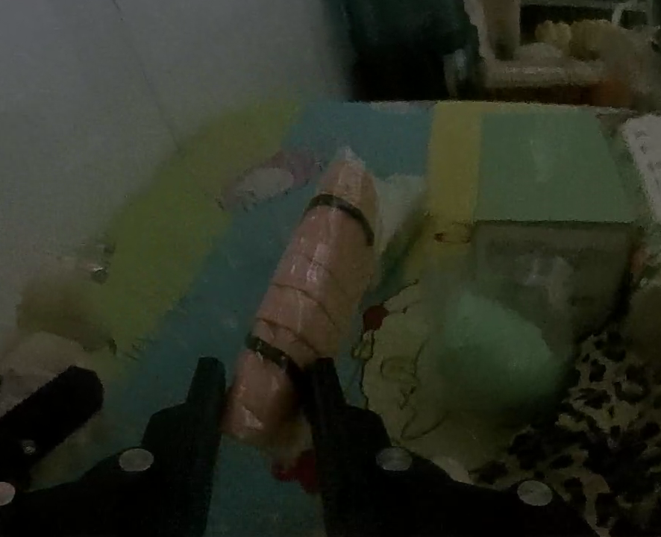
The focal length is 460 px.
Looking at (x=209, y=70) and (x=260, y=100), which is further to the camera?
(x=260, y=100)

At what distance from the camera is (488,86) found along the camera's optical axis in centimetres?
84.9

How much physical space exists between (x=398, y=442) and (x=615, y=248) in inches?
4.37

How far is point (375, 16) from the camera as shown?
0.815 m

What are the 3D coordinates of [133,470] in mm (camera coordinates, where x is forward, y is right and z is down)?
(71, -34, 37)

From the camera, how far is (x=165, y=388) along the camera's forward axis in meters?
0.218

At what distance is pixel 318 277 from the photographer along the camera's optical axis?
124 mm

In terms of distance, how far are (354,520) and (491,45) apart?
1.376 meters

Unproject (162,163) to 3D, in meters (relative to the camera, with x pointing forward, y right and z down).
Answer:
(0.424, -0.165, -0.104)

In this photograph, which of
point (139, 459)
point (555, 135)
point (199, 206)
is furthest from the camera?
point (199, 206)

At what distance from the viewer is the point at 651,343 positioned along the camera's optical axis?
15.0 cm

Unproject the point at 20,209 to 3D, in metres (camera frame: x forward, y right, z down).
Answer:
(0.280, -0.226, -0.043)

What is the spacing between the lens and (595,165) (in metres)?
0.168

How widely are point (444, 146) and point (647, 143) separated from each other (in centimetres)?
16.4

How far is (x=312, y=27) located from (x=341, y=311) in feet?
2.438

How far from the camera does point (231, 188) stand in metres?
0.355

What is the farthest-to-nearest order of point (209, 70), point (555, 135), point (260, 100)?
point (260, 100)
point (209, 70)
point (555, 135)

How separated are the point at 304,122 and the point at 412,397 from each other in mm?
301

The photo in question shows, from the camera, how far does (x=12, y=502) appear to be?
57mm

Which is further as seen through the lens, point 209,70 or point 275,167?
point 209,70

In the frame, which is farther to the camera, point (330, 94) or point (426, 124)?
point (330, 94)

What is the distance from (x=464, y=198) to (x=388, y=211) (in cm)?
6.5

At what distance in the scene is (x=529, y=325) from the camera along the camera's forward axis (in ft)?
0.502
